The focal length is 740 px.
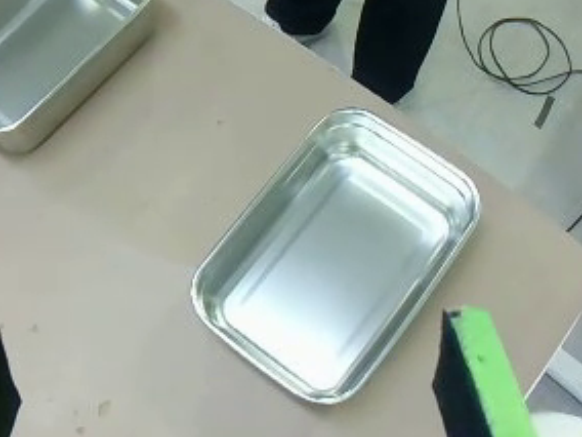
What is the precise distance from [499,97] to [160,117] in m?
1.203

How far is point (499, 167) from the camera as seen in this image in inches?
61.01

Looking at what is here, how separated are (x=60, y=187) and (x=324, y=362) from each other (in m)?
0.237

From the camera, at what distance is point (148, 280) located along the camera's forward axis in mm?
520

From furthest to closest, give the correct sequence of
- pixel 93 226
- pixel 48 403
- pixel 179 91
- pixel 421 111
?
pixel 421 111
pixel 179 91
pixel 93 226
pixel 48 403

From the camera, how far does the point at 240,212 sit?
1.769 ft

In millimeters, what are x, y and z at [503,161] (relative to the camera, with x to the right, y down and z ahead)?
(459, -119, 1555)

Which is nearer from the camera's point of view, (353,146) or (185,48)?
(353,146)

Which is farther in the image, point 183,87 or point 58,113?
point 183,87

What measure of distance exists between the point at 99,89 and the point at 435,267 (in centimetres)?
29.6

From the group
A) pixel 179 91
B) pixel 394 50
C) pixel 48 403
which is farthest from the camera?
pixel 394 50

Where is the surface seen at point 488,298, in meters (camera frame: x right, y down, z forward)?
(0.144, 0.058, 0.526)

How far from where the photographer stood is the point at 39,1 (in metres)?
0.597

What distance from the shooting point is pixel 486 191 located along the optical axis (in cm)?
55.6

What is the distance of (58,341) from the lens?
0.503m

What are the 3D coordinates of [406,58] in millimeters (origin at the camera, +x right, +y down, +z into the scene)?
(221, -296, 1360)

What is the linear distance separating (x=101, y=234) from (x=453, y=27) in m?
1.335

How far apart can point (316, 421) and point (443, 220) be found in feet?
0.554

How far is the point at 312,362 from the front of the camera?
505 millimetres

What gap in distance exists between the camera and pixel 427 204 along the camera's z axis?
0.535 meters

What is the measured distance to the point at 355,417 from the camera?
1.607ft

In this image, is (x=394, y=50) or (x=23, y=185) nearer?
(x=23, y=185)

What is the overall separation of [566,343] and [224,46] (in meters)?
1.100
